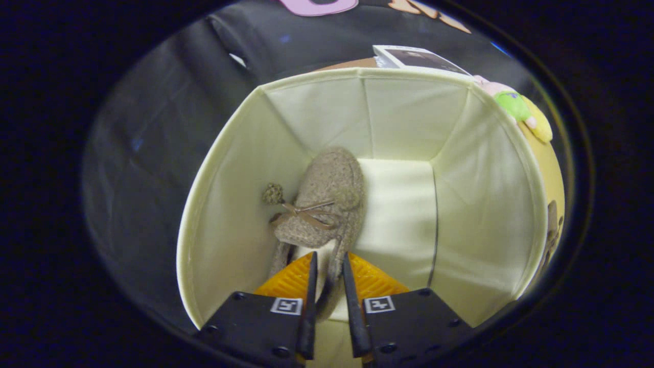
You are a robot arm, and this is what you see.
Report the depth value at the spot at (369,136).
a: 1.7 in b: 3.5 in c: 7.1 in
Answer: c
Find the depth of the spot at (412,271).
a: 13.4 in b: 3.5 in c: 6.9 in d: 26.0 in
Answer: c
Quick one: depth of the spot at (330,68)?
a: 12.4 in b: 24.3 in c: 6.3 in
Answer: a
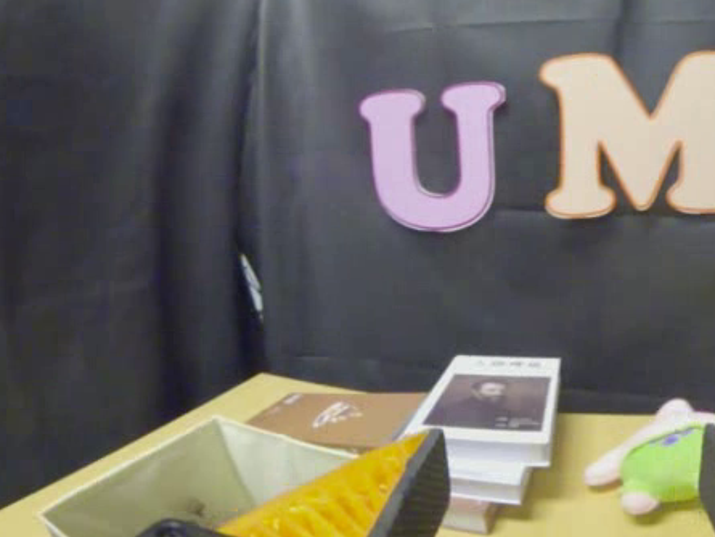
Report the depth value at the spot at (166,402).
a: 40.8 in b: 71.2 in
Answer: a
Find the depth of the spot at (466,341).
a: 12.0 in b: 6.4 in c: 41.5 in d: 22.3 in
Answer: c
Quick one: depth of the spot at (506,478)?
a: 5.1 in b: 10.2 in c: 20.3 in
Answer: c
